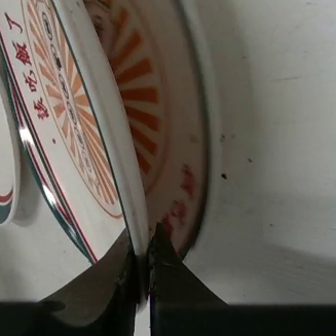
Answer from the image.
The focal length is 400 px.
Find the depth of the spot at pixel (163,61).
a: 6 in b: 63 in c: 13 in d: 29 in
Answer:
a
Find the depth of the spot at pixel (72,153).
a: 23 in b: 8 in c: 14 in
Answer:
b
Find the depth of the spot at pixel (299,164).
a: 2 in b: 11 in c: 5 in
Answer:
c
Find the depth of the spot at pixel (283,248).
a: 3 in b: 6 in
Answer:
b
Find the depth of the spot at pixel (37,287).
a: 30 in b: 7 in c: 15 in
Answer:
c
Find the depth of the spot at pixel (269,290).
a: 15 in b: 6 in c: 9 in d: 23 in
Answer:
b
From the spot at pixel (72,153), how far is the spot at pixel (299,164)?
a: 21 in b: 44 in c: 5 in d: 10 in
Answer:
c
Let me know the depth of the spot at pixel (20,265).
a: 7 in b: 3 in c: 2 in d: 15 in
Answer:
d
